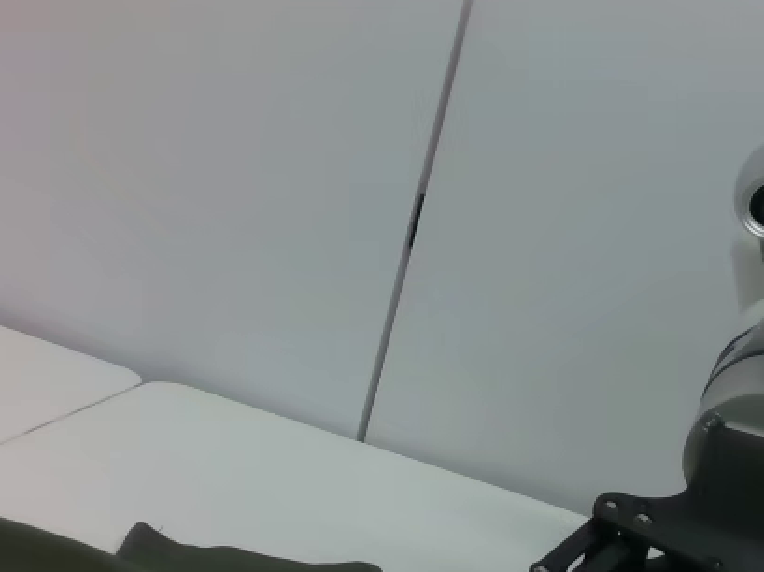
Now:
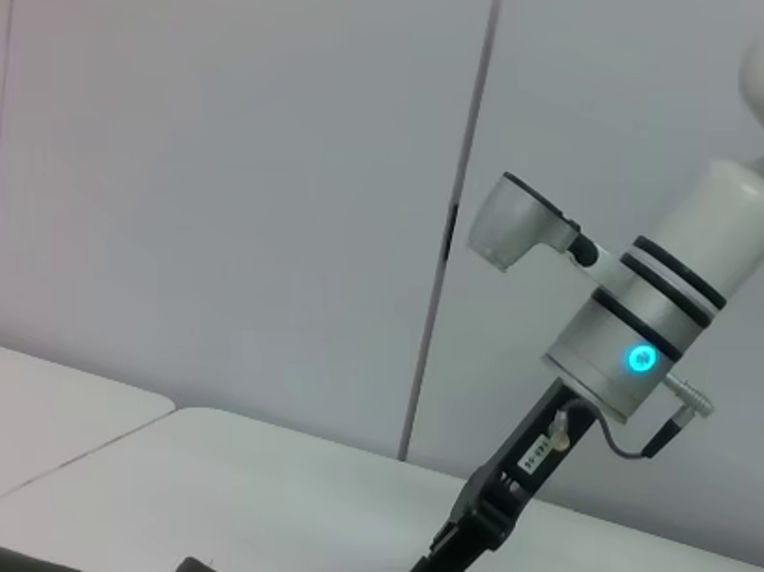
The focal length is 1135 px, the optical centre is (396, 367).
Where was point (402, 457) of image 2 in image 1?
[361, 437]
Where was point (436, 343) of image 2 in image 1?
[397, 327]
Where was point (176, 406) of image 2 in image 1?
[142, 380]
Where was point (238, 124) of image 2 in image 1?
[212, 105]
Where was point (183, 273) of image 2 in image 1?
[154, 250]
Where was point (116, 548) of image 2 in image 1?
[78, 511]
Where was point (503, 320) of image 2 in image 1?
[463, 308]
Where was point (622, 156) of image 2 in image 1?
[584, 153]
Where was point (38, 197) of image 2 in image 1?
[13, 168]
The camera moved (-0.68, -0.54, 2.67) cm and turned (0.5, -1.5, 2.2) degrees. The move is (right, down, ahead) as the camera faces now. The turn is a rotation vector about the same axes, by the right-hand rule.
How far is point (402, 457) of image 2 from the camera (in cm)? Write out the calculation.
Same point in image 1: (361, 437)
Lens distortion: small
Without the rotation = (361, 437) rotated by (-0.5, 1.5, -2.2) degrees = (394, 448)
Disparity in y = 448 − 457 = -9 px, too small to triangulate
Depth by eye ≈ 89.7 cm
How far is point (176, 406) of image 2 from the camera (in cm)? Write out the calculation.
Same point in image 1: (142, 380)
Lens distortion: small
Without the rotation = (142, 380) rotated by (-0.5, 1.5, -2.2) degrees = (174, 399)
Disparity in y = 399 − 406 = -7 px, too small to triangulate
Depth by eye ≈ 90.3 cm
